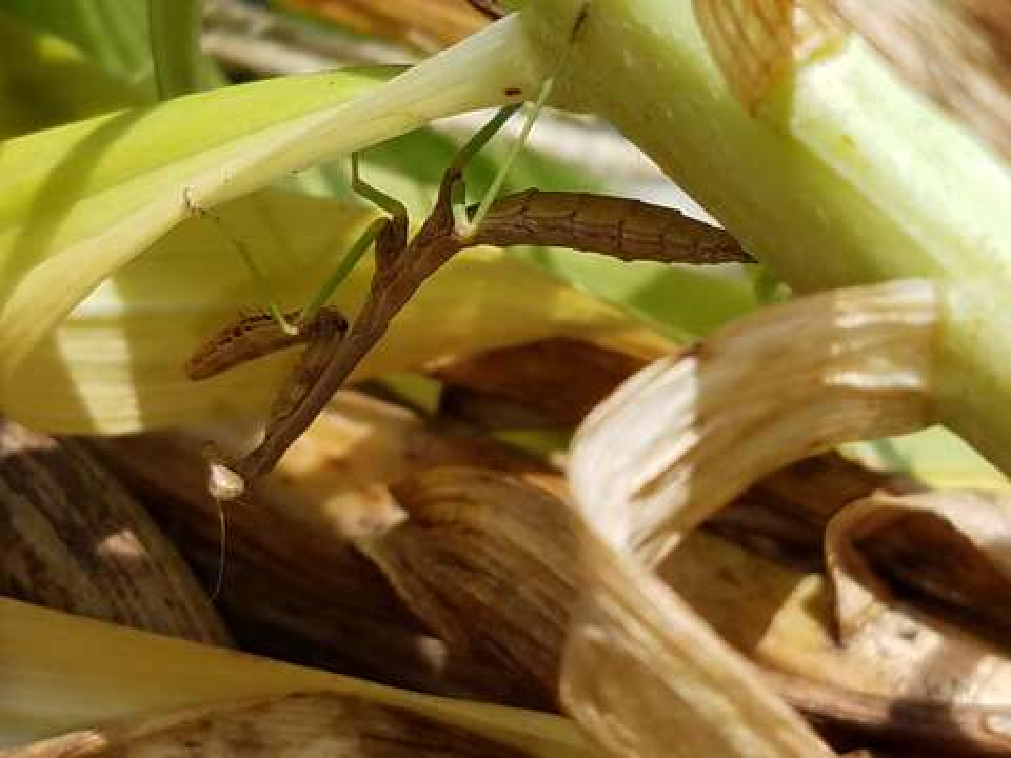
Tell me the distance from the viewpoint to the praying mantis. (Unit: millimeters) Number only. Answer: 287
